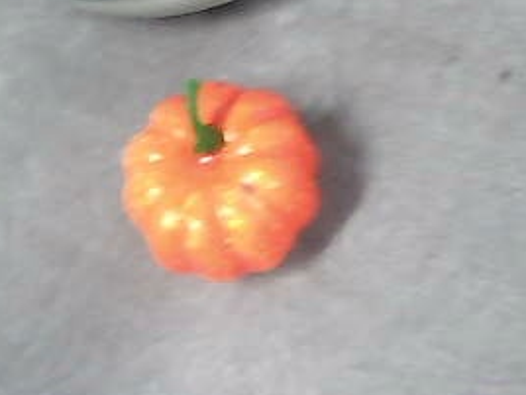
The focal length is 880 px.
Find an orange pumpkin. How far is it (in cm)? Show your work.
Location: (220, 193)
Opposite edges: (221, 83), (221, 280)
Span in pixels = 280 − 83 = 197 px
True span ≈ 8.0 cm
Depth = focal length × true span ÷ span in pixels = 880 × 8.0 ÷ 197 = 35.7 cm
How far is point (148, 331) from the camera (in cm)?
39.0
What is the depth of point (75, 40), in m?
0.460
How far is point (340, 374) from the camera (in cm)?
35.4
